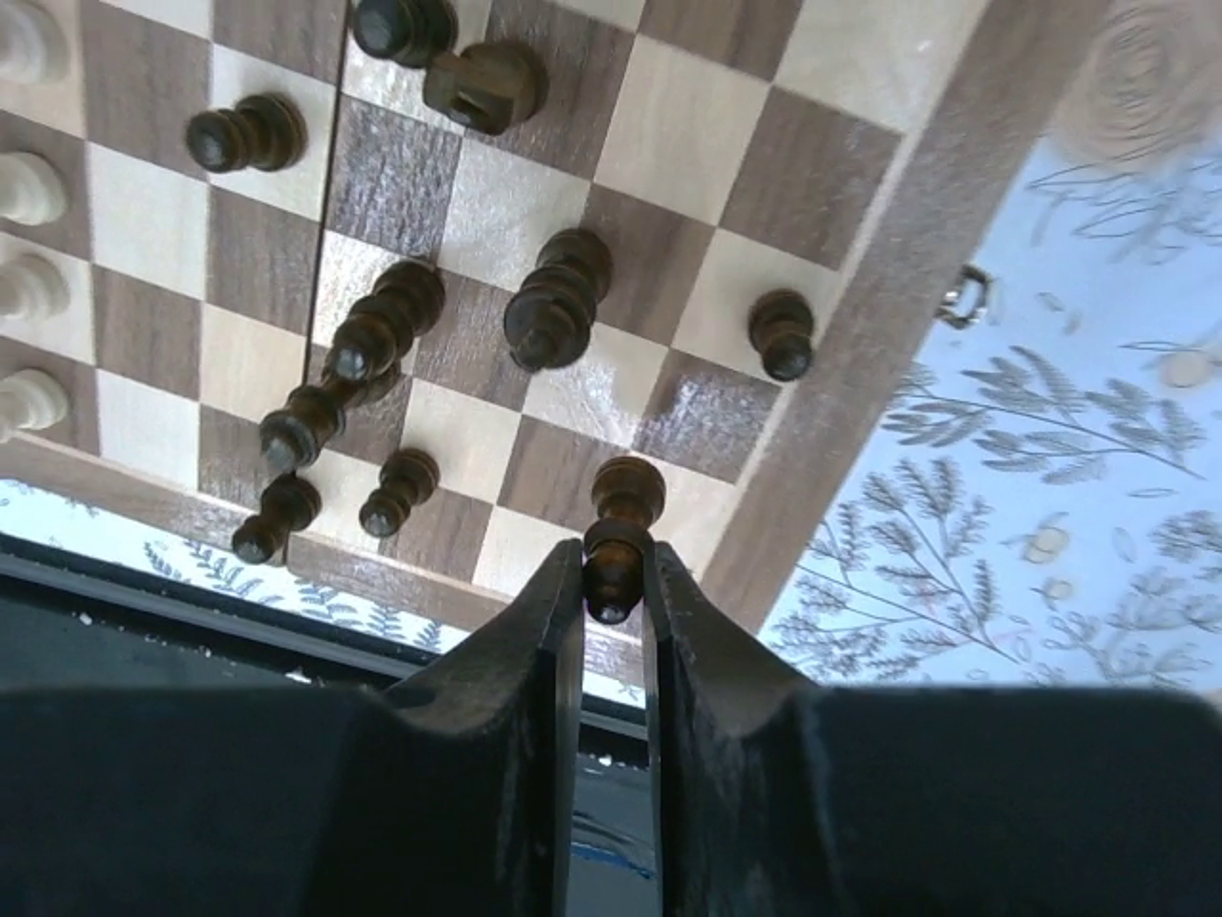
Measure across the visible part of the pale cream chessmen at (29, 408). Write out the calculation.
Real span ≈ 1.5 cm
Endpoints: (18, 374), (37, 428)
Span in the image = √((37 - 18)² + (428 - 374)²) = 57 px
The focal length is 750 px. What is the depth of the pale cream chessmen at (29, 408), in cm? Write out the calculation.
Distance = focal length · real span / span in the image = 750 · 1.5 / 57 = 19.7 cm
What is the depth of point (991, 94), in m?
0.15
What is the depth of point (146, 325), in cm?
19.6
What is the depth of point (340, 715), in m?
0.03
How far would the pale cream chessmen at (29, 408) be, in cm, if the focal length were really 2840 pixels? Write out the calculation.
Distance = focal length · real span / span in the image = 2840 · 1.5 / 57 = 74.7 cm
